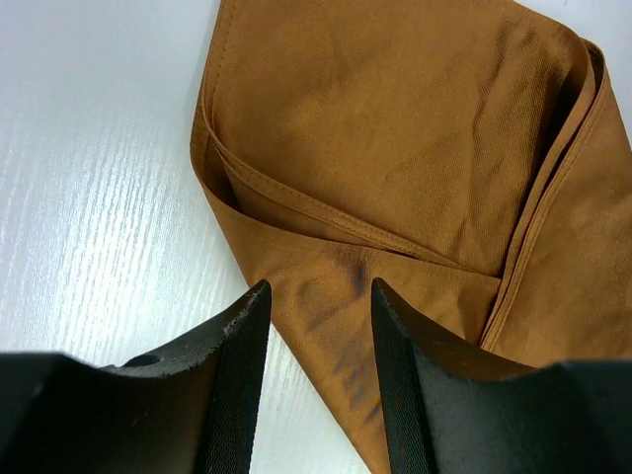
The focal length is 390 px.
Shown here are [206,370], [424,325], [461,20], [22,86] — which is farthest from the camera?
[461,20]

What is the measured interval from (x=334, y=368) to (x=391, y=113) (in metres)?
0.137

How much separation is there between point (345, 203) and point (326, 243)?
23mm

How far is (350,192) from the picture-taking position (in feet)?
0.645

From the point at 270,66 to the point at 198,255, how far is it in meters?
0.093

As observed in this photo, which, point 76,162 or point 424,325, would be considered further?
point 76,162

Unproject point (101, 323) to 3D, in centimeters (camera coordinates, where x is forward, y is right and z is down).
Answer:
(17.7, -10.2, 3.9)

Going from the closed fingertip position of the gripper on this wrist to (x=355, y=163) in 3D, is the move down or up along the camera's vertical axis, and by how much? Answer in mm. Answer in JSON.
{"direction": "up", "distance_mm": 57}

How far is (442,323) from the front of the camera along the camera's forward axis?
226mm

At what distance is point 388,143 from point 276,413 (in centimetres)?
15.6

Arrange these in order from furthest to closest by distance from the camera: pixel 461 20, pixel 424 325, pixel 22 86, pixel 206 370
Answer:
1. pixel 461 20
2. pixel 22 86
3. pixel 424 325
4. pixel 206 370

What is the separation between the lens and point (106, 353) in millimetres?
180

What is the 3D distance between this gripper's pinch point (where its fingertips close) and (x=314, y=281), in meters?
0.046

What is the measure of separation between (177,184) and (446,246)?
0.480 ft

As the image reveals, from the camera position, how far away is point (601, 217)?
24.3 cm

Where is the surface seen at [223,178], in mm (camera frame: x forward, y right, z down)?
(175, -44, -28)

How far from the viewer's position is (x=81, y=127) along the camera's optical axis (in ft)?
0.524

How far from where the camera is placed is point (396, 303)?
12.0 cm

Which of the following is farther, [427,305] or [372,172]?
[427,305]

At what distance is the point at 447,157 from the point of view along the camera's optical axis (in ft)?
0.684

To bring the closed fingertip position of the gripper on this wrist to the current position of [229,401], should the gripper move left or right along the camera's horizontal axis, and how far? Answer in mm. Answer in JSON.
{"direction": "left", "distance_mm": 18}

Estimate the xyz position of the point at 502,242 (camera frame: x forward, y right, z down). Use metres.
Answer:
(0.229, 0.107, 0.002)

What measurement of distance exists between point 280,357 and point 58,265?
11.3cm

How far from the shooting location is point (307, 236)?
189mm

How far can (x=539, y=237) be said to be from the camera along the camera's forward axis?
234mm

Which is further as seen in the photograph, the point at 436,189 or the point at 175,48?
the point at 436,189

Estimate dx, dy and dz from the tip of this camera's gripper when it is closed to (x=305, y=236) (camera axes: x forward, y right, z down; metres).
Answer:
(0.038, -0.006, -0.020)
